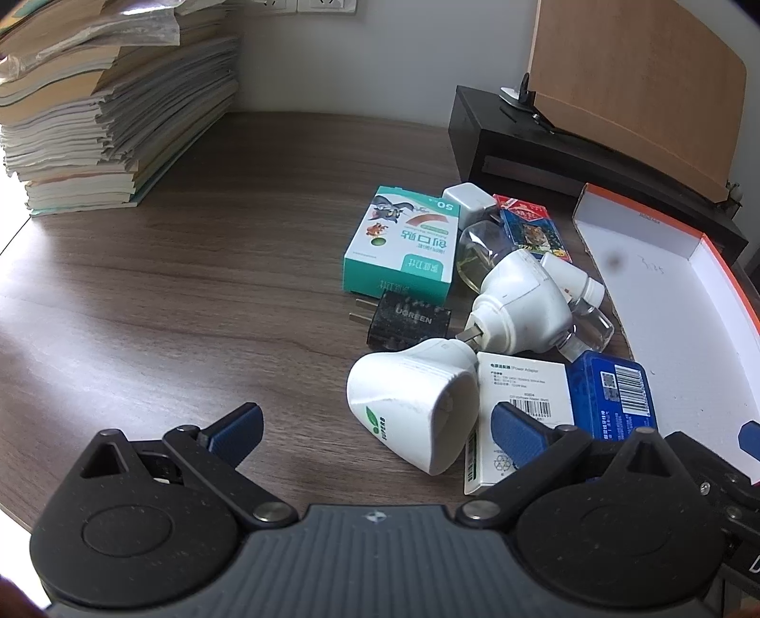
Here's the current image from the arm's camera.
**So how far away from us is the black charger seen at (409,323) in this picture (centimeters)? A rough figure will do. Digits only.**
21

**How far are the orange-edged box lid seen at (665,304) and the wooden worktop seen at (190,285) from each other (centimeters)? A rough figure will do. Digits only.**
44

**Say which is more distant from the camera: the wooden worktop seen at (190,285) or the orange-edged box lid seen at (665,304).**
orange-edged box lid

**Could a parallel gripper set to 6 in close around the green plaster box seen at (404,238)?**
Yes.

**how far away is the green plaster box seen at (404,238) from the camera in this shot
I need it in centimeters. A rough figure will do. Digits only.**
24

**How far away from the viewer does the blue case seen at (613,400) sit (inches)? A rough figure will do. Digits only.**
7

